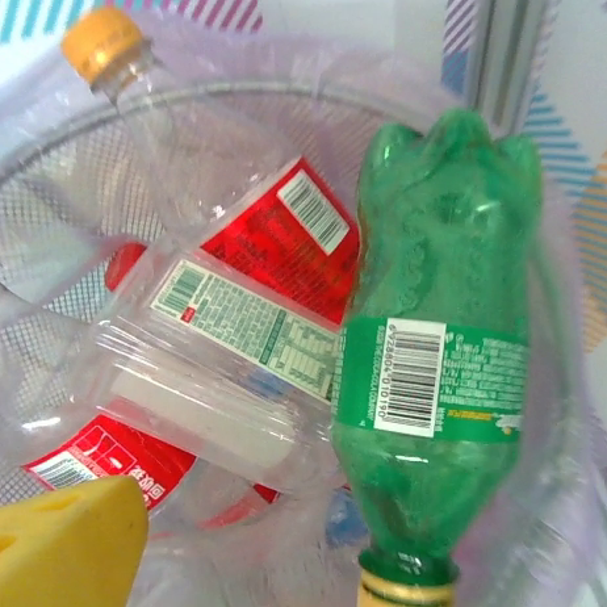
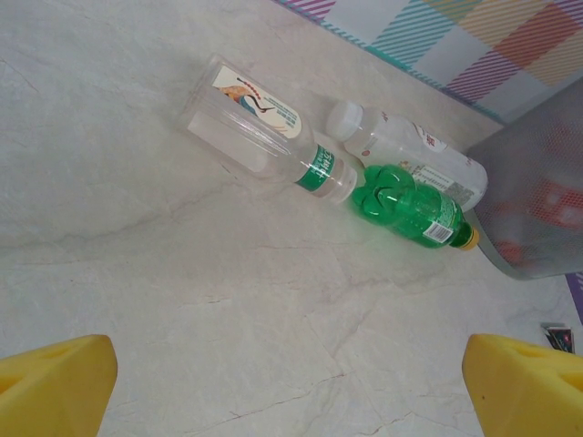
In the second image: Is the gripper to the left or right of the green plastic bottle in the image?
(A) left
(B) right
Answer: A
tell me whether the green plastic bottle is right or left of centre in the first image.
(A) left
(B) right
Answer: B
